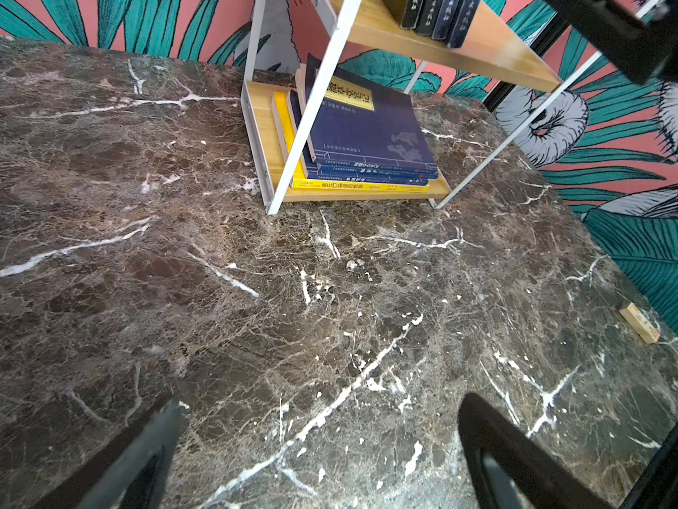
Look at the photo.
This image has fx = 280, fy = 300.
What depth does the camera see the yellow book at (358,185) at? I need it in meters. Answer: 0.371
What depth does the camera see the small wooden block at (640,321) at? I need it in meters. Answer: 0.542
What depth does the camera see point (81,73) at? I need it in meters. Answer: 0.332
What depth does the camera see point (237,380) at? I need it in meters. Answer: 0.251
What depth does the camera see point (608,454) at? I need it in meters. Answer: 0.386
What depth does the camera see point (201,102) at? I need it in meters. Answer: 0.392
